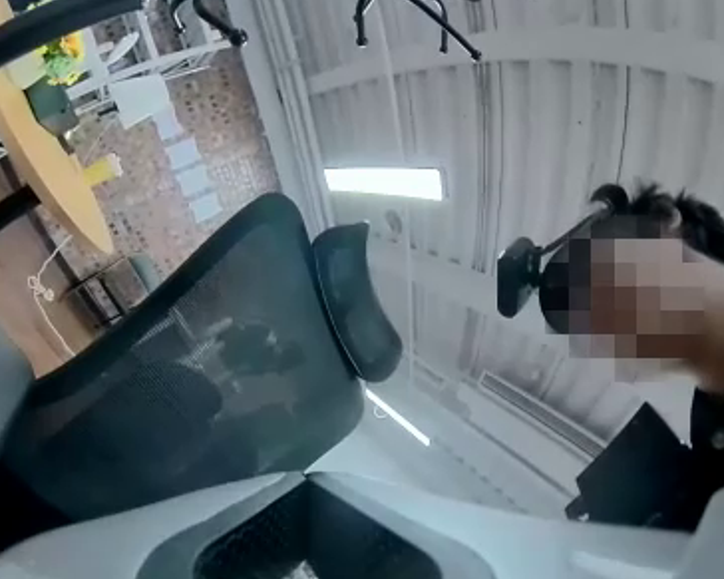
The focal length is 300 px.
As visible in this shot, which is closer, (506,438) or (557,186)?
(557,186)

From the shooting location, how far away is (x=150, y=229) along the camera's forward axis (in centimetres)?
205.5

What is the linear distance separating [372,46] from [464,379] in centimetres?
289.5

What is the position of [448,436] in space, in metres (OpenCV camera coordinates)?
(1.068, 1.698, 3.324)

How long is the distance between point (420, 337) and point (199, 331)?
310.2cm

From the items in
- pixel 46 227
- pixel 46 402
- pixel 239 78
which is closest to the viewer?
pixel 46 402

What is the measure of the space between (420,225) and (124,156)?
8.225ft

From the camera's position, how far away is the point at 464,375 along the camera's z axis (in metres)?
2.93

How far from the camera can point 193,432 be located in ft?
1.13

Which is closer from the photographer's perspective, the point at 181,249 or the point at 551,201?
the point at 551,201

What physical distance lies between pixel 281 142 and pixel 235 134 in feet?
1.43

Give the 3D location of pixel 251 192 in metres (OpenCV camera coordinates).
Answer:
(-0.993, -0.928, 2.608)

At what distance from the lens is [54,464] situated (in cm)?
19.5

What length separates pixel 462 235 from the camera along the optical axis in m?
2.40

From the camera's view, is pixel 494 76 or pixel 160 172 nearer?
pixel 494 76

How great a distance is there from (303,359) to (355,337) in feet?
0.42

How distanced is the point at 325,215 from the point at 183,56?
1.81 metres

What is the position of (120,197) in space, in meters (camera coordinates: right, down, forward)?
(-1.839, -0.773, 1.835)

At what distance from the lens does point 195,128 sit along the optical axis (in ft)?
6.98

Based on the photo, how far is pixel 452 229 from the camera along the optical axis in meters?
2.43

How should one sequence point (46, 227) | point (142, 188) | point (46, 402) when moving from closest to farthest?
point (46, 402) → point (46, 227) → point (142, 188)

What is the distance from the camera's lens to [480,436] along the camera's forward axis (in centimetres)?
280.7

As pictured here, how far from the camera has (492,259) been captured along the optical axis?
2.30m
